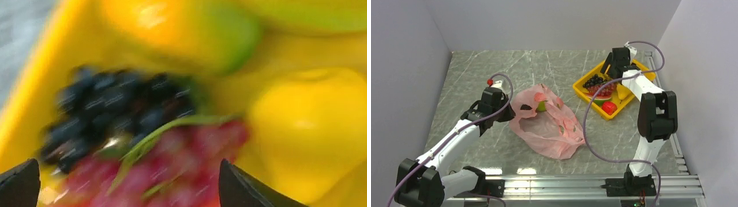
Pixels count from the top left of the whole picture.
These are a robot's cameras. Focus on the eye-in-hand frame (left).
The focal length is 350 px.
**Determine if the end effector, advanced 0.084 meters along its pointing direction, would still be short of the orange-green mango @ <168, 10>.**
yes

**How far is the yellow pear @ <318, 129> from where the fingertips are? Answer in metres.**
0.121

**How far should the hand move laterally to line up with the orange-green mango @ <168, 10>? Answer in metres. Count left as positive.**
-0.022

